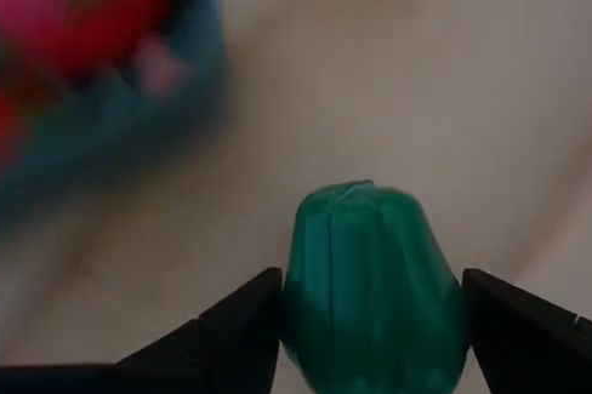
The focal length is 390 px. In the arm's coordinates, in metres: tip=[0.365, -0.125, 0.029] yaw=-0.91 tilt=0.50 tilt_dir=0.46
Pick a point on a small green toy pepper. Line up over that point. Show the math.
Small green toy pepper: at (370, 297)
Spot straight below the gripper: (373, 290)
Gap right in the picture ≈ -0.005 m
Gap up in the picture ≈ -0.001 m
Picture right, in the arm's axes = (cos(yaw), sin(yaw)) = (cos(-0.91), sin(-0.91)) = (0.614, -0.790)
Picture up, in the arm's axes = (-sin(yaw), cos(yaw)) = (0.790, 0.614)
Move = gap right × picture right + gap up × picture up = -0.005 × (0.614, -0.790) + (-0.001) × (0.790, 0.614) = (-0.004, 0.003) m
New position = tip + move = (0.365, -0.125) + (-0.004, 0.003) = (0.361, -0.122) m
Distance to move = √((-0.004)² + 0.003²) = 0.005 m
Lined up already (within 0.02 m)? 0.005 < 0.02, so yes
